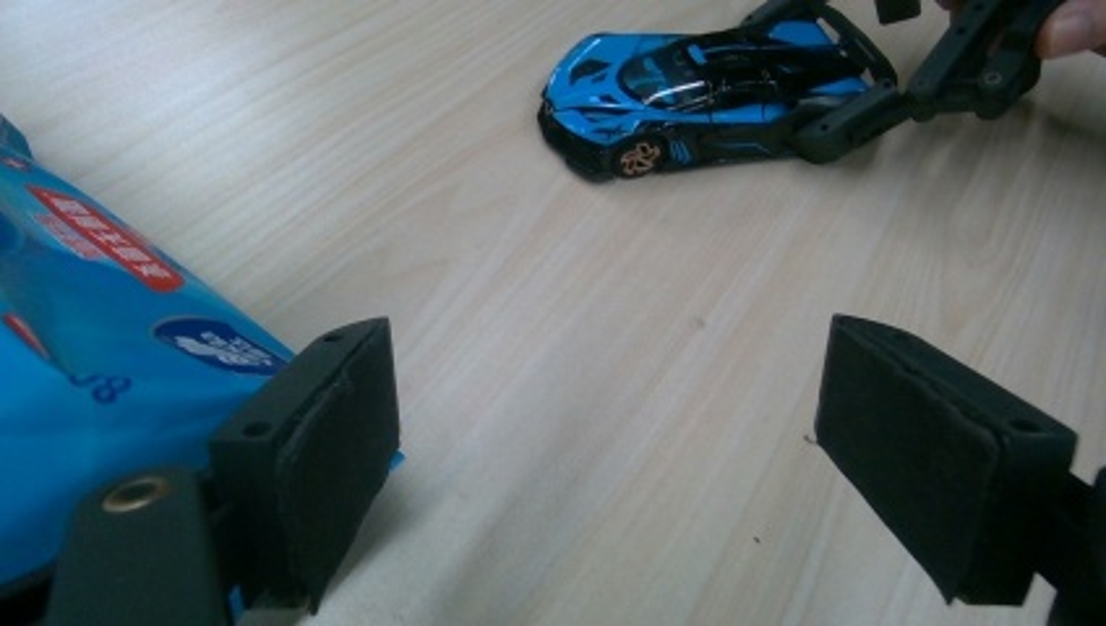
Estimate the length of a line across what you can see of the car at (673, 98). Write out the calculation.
True size: about 15.5 cm
Edge pixels: (538, 120), (888, 64)
Apparent size = sqrt((888 - 538)^2 + (120 - 64)^2) = 354 px
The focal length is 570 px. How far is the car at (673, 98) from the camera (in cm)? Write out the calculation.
Distance from the camera = focal length * true size / apparent size = 570 * 15.5 / 354 = 25.0 cm
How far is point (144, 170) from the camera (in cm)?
21.7
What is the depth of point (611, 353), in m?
0.20
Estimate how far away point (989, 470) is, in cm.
6.2
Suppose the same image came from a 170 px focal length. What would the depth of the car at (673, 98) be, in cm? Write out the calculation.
Distance from the camera = focal length * true size / apparent size = 170 * 15.5 / 354 = 7.4 cm
